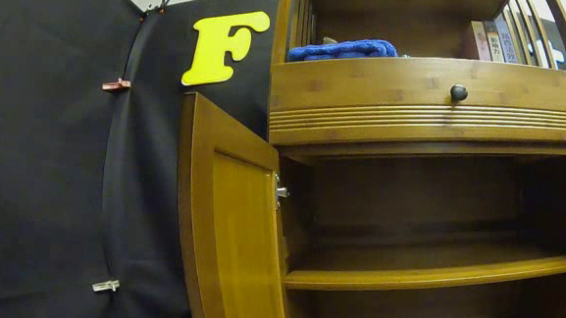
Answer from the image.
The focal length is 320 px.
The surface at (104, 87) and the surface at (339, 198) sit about 35.3 inches from each other.
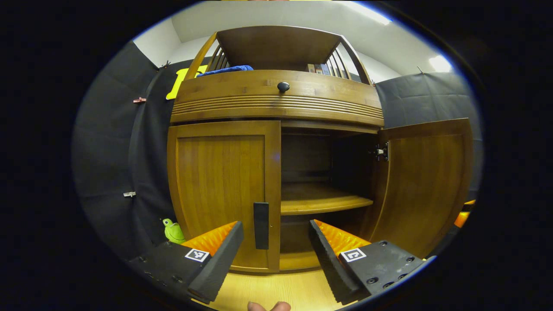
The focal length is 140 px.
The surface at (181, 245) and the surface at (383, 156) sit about 16.1 inches from each other.
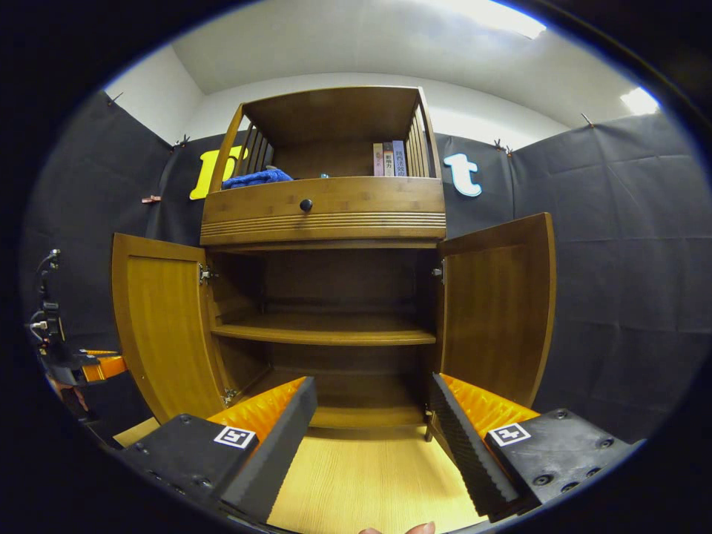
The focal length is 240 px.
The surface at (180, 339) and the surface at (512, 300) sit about 23.6 inches from each other.
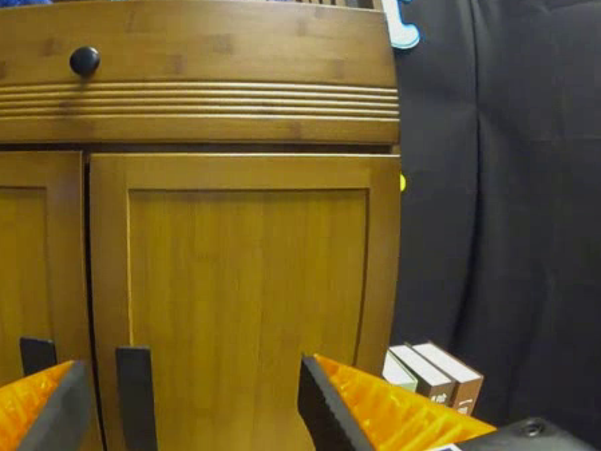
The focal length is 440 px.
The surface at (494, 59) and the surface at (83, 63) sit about 45.9 inches from each other.
